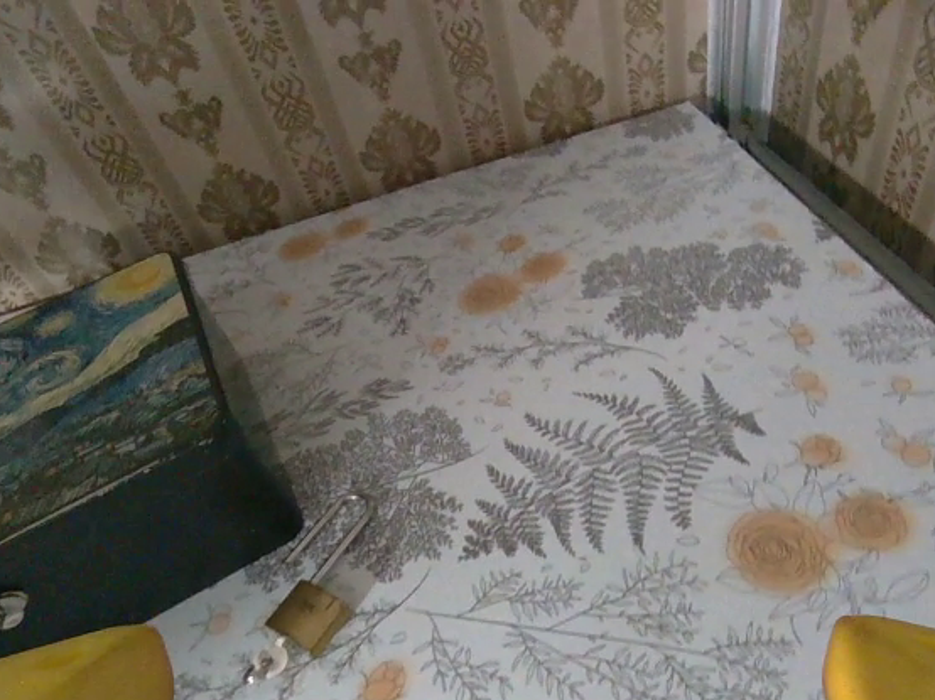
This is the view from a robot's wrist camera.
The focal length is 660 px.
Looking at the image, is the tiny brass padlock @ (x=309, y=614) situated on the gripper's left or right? left
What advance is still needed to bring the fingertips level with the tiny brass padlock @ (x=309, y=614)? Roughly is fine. roughly 15 centimetres
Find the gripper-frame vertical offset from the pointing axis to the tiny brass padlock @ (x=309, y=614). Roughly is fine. down 13 centimetres
